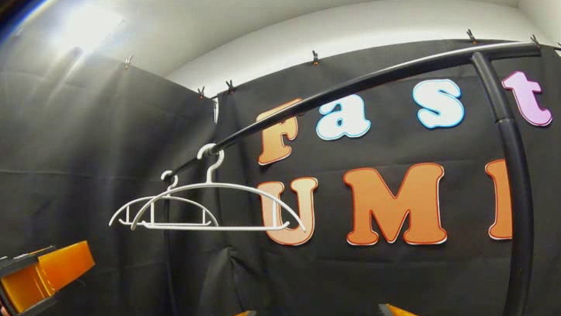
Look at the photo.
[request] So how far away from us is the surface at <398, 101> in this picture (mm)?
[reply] 961 millimetres
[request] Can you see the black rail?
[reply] yep
